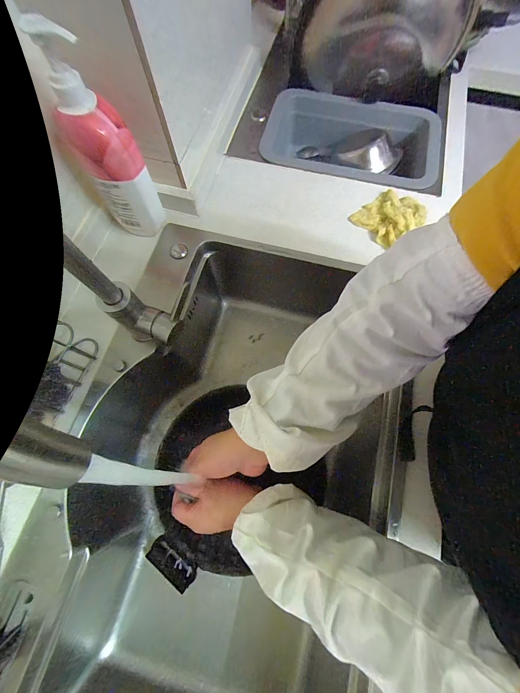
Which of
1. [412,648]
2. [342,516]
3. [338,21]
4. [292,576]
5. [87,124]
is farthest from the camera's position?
[338,21]

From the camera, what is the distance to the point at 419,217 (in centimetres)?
49.7

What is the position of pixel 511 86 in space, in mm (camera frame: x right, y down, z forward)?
(647, -669, 708)

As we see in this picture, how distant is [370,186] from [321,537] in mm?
602

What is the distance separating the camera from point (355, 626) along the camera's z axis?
0.227 m

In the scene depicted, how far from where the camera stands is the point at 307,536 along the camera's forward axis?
27.3cm

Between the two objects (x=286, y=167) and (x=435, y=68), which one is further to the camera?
(x=435, y=68)

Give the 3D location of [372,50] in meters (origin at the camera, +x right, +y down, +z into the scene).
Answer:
(0.241, -0.635, 0.589)

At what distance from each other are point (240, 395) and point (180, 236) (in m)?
0.338

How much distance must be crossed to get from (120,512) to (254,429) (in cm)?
40.7

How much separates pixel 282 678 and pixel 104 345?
2.170ft

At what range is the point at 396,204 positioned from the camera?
513 millimetres

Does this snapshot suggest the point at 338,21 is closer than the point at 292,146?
Yes

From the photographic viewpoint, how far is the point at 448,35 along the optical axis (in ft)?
1.973

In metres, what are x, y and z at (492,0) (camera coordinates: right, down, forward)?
(0.578, -0.860, 0.683)

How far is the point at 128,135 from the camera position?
36.6cm

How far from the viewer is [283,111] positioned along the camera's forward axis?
2.172 feet

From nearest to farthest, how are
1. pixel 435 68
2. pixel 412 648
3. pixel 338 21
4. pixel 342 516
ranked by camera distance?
pixel 412 648 < pixel 342 516 < pixel 338 21 < pixel 435 68

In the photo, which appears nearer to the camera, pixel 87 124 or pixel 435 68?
pixel 87 124

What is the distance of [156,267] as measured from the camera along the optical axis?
1.773 feet

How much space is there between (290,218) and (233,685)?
32.73 inches

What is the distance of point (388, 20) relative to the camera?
0.526 meters

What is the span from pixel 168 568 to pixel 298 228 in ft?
2.199
